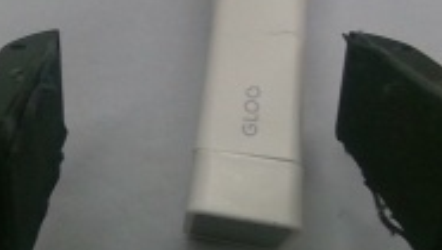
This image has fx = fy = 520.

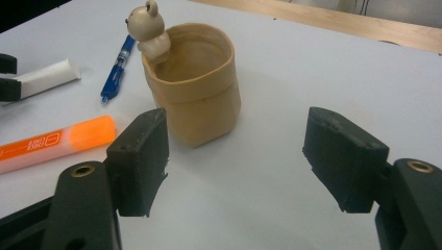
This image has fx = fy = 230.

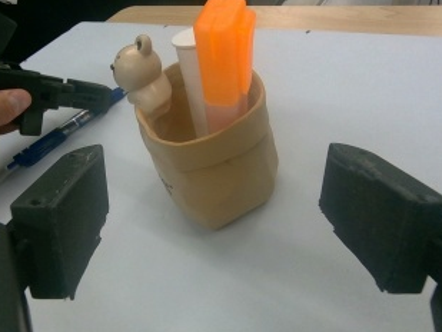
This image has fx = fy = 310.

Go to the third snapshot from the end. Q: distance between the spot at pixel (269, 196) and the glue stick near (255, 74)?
0.024 meters.
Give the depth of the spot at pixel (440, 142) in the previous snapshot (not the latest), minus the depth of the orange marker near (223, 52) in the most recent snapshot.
0.070 meters.
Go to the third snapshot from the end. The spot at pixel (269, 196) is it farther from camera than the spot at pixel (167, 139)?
No.
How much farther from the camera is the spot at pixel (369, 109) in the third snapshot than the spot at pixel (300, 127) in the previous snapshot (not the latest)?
0.033 meters.
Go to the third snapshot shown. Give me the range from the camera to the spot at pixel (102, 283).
0.183 meters.
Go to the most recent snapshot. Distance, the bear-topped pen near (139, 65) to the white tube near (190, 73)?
0.027 meters.
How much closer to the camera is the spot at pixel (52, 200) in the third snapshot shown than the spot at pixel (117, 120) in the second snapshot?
0.168 meters.
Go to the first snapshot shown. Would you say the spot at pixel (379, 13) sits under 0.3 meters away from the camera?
Yes.
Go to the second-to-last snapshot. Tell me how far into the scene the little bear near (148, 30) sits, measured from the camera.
0.159 meters.
